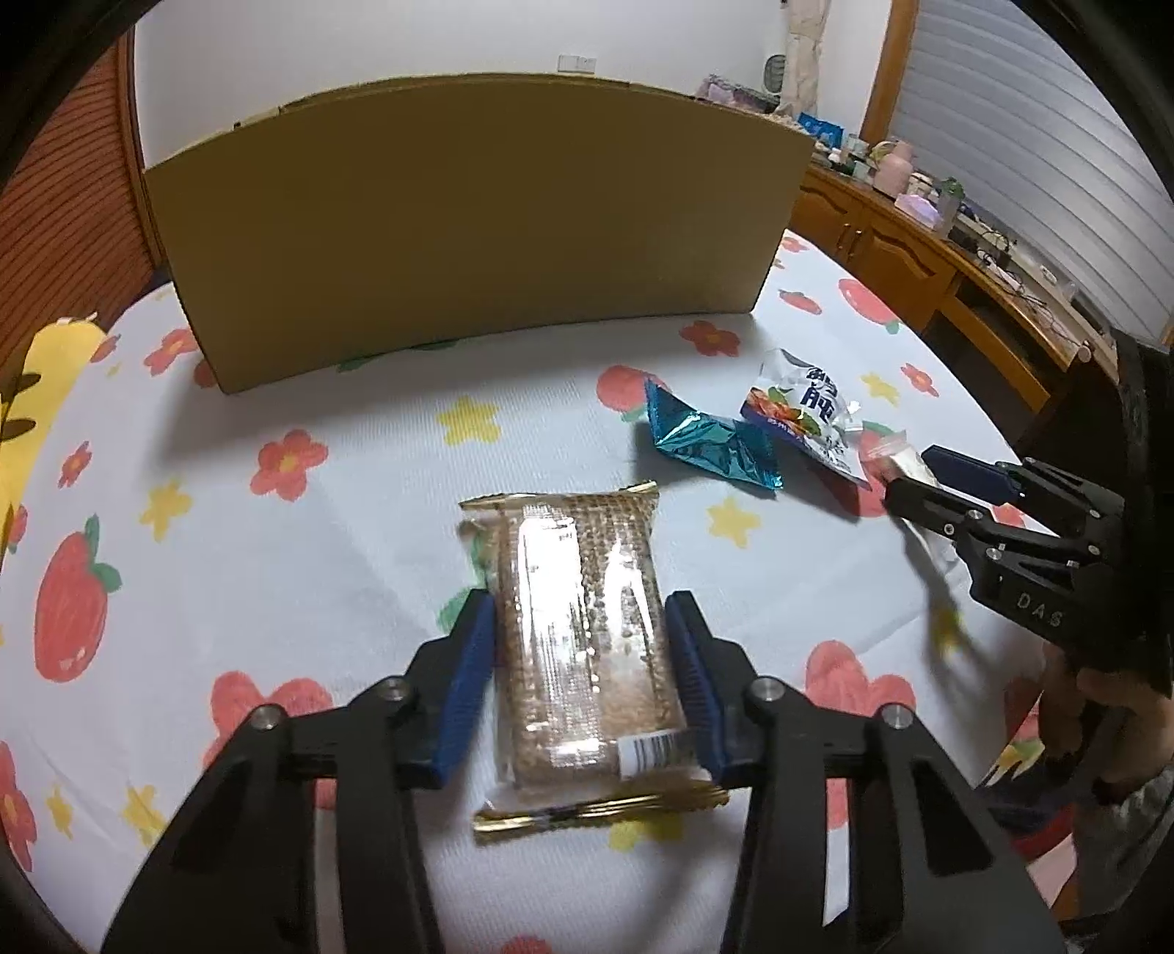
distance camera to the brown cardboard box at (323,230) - 12.8 cm
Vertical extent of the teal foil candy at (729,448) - 2.0 cm
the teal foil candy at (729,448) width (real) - 2.0 cm
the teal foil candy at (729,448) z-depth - 16.3 cm
